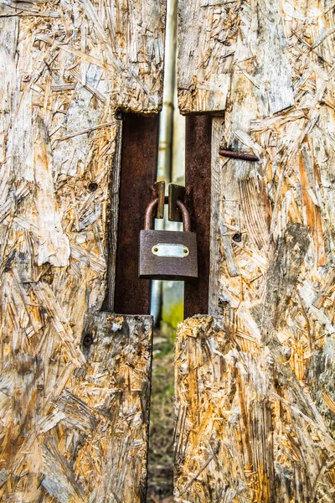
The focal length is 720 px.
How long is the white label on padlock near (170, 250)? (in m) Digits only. 0.037
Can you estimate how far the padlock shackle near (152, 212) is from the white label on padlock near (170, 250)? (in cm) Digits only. 5.0
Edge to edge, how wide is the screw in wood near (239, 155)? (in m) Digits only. 0.007
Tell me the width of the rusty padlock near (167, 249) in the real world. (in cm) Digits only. 5.8
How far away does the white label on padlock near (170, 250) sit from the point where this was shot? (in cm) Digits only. 72.5
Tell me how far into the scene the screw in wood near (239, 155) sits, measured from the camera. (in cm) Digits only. 73.3
